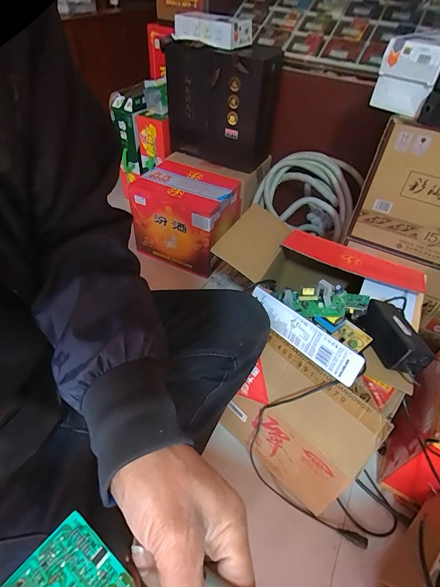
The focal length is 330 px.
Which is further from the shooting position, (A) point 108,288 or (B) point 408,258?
(B) point 408,258

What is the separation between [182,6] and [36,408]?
4.469 feet

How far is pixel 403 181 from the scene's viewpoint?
0.791 metres

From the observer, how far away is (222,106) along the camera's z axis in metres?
1.101

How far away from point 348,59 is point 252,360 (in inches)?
39.30

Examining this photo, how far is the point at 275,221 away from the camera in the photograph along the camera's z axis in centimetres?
98.9

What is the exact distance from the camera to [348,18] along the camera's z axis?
41.34 inches

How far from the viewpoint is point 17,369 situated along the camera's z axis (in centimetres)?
31.2

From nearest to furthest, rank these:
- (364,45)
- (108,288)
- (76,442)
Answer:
(108,288) → (76,442) → (364,45)

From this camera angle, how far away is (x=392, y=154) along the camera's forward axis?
0.764m

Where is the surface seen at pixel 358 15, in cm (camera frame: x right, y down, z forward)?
(43.1, -86.3, 103.8)

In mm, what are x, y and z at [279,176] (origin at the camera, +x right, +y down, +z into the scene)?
(223, -434, 1245)

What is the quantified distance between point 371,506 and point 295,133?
1.167 meters

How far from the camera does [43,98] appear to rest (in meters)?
0.223

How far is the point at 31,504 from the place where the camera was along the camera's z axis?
0.416 metres

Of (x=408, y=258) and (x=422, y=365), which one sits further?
(x=408, y=258)

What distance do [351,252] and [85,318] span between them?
0.829 metres

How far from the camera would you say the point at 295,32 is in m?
1.091

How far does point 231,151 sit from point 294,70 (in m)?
0.326

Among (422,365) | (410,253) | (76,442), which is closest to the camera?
(76,442)

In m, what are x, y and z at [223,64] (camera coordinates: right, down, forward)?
(0.010, -0.690, 1.008)

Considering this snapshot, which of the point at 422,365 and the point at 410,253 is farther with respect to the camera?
the point at 410,253

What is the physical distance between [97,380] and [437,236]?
87.8 centimetres
